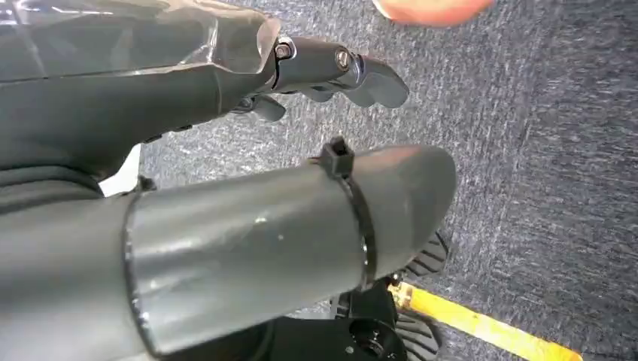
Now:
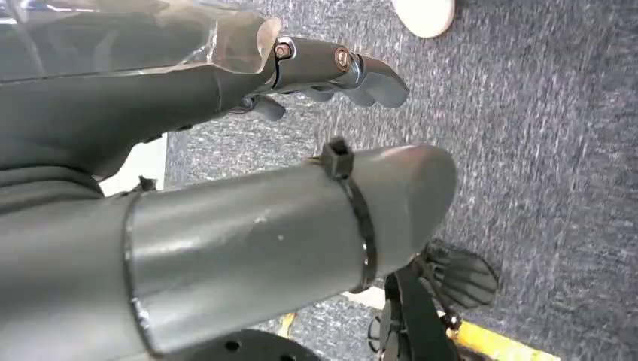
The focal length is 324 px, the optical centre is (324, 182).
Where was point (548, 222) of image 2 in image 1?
[493, 197]
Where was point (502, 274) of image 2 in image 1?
[451, 245]
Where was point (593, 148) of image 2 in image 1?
[536, 131]
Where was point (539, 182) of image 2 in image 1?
[488, 161]
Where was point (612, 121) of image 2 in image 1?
[552, 107]
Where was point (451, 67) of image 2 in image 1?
[417, 50]
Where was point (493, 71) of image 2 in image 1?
[454, 56]
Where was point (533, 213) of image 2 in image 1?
[481, 189]
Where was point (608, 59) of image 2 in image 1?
[552, 49]
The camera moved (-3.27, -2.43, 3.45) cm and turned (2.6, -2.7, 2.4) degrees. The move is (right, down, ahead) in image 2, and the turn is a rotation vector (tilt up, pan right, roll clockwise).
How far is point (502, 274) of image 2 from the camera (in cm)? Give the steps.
In image 1: (451, 245)
Lens distortion: small
With the camera's turn undone = (451, 245) rotated by (-2.6, 2.7, -2.4) degrees = (473, 256)
Shift in x = 473 - 502 = -29 px
Pixels from centre = 473 - 324 = 149 px
Depth = (focal length * move right - pixels from centre * move ahead) / shift = (324 * (-3.27) - 149 * 3.45) / (-29) = (-1059.48 - 514.05) / (-29) = -1573.53 / (-29) = 54.3 cm
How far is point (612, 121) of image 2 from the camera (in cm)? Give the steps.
In image 1: (552, 107)
Lens distortion: small
With the camera's turn undone = (552, 107) rotated by (-2.6, 2.7, -2.4) degrees = (570, 110)
Shift in x = 570 - 612 = -42 px
Pixels from centre = 570 - 324 = 246 px
Depth = (focal length * move right - pixels from centre * move ahead) / shift = (324 * (-3.27) - 246 * 3.45) / (-42) = (-1059.48 - 848.7) / (-42) = -1908.18 / (-42) = 45.4 cm
